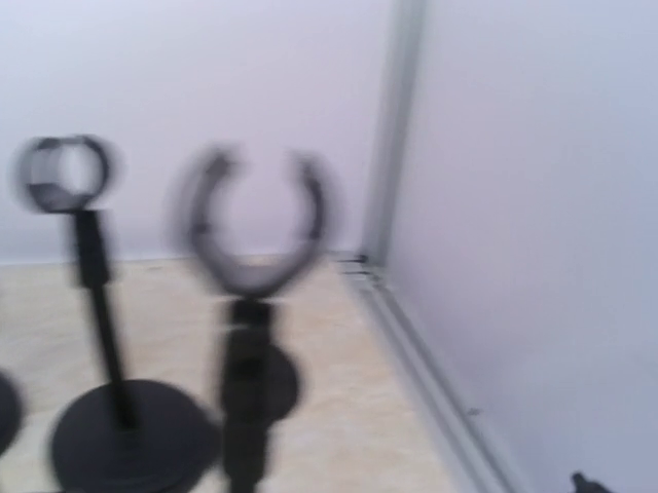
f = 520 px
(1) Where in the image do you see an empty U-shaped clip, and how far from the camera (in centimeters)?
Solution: (x=252, y=221), 61.1 centimetres
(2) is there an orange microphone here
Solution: Nope.
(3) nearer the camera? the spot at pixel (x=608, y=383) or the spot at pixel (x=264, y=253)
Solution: The spot at pixel (x=608, y=383).
